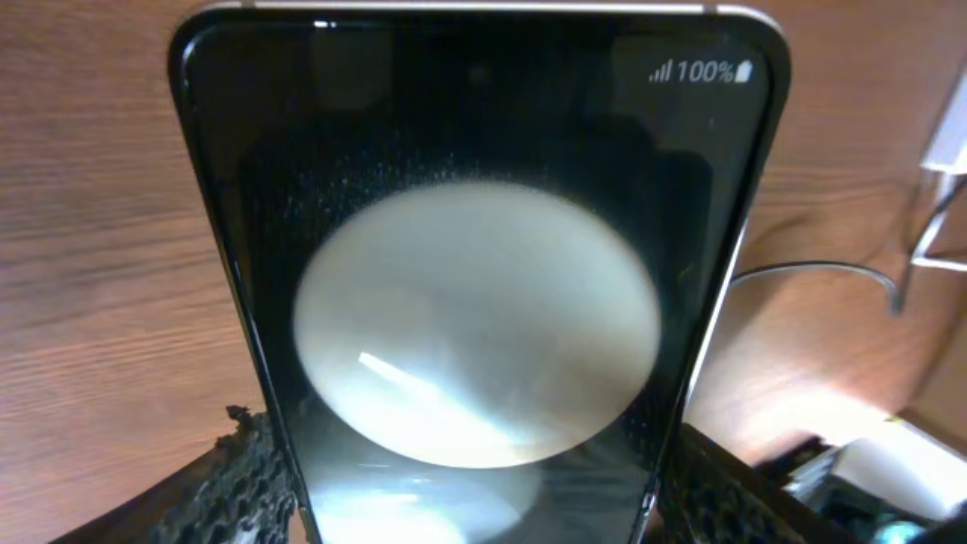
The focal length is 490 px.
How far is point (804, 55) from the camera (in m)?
0.287
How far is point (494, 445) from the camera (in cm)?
8.7
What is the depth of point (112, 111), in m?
0.140
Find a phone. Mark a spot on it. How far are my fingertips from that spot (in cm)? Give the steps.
Where the fingertips would meet: at (479, 446), depth ≈ 9.5 cm
Phone: at (485, 159), depth ≈ 6.3 cm
Ahead = object depth - fingertip depth = 6.3 - 9.5 = -3.2 cm
Right of the fingertips ≈ 0.1 cm
Down from the fingertips ≈ -4.8 cm
Distance = √(ahead² + right² + down²) = √((-3.2)² + 0.1² + (-4.8)²) = 5.8 cm
